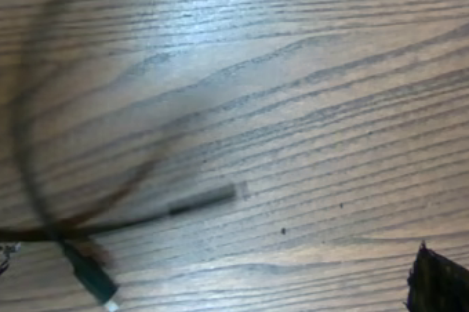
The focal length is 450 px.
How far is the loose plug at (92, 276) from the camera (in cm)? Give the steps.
Physical size ≈ 4.9 cm
Edge pixels: (61, 240), (116, 304)
Size in pixels = sqrt((116 - 61)^2 + (304 - 240)^2) = 84 px
Distance from the camera = focal length * physical size / size in pixels = 450 * 4.9 / 84 = 26.2 cm
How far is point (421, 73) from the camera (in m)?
0.254
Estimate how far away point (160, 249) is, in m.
0.250
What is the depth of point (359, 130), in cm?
25.4
